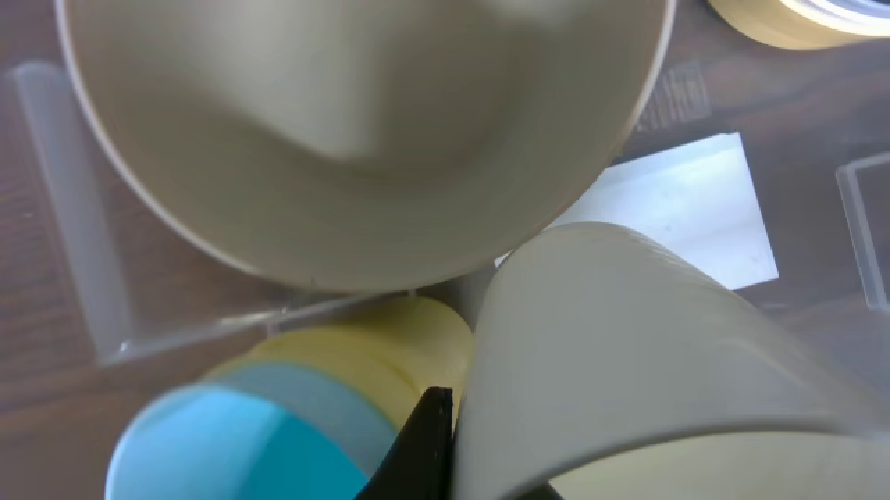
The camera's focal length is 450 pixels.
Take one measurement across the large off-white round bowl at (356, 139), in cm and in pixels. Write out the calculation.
Actual size ≈ 14.1 cm
Edge pixels: (103, 145), (619, 145)
Size in the image = 619 - 103 = 516 px
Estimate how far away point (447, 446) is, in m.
0.069
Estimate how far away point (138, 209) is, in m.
0.230
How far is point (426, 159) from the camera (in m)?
0.197
